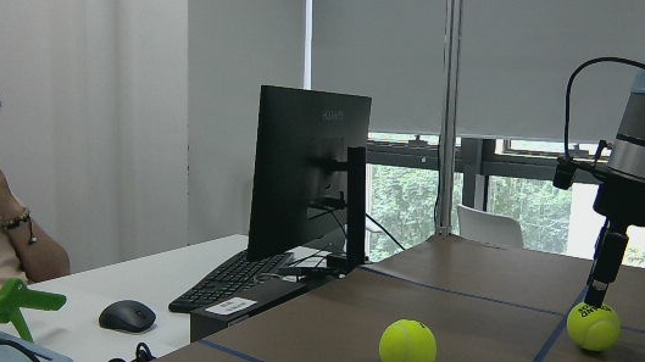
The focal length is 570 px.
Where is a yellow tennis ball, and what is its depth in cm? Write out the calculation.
Location: (406, 345)
Endpoints: (379, 349), (435, 349)
Span in pixels = 435 - 379 = 56 px
Real span ≈ 6.6 cm
Distance = focal length * real span / span in pixels = 570 * 6.6 / 56 = 67.2 cm
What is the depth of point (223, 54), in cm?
240.3
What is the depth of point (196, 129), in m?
2.31
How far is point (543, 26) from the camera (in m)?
2.42
